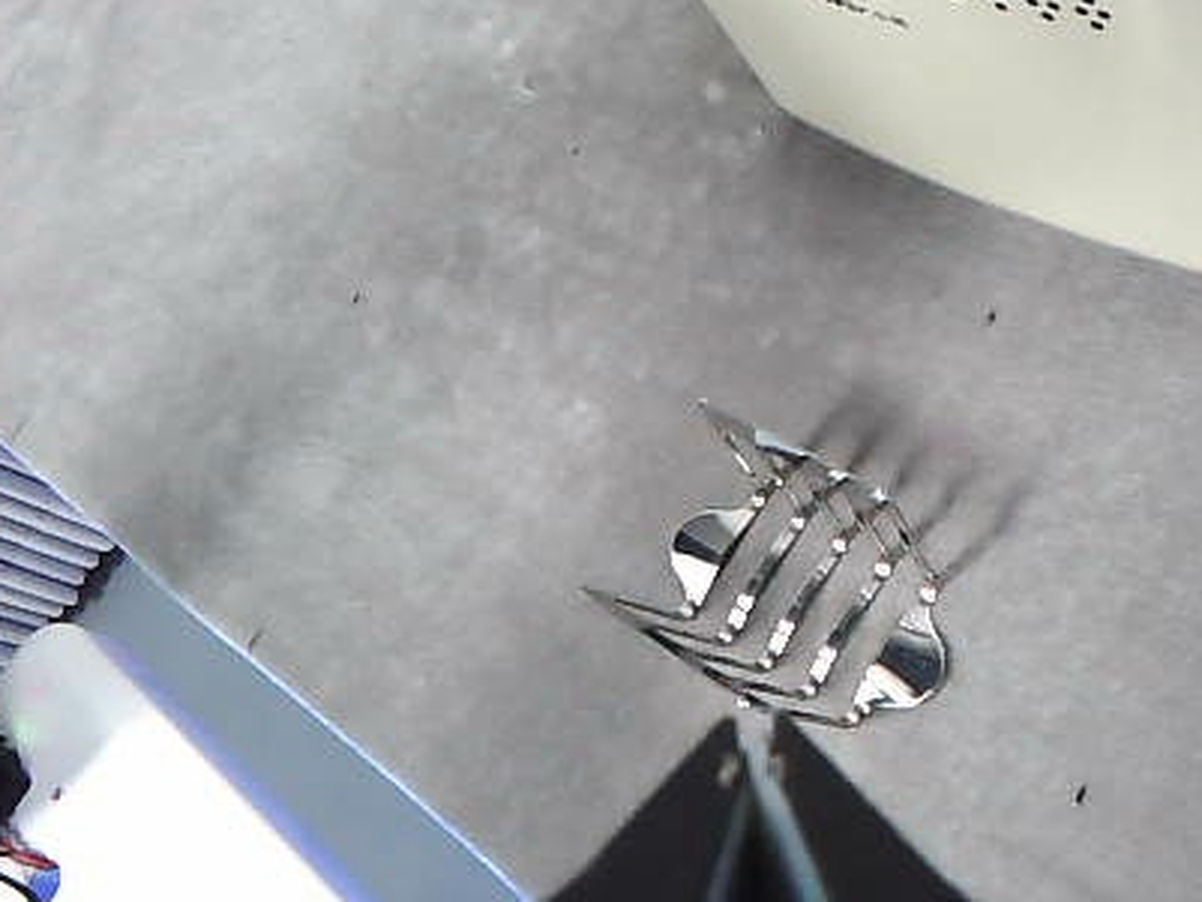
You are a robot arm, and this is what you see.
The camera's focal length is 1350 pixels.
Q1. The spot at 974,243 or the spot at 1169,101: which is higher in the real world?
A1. spot at 1169,101

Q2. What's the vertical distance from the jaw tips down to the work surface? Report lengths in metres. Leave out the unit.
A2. 0.296

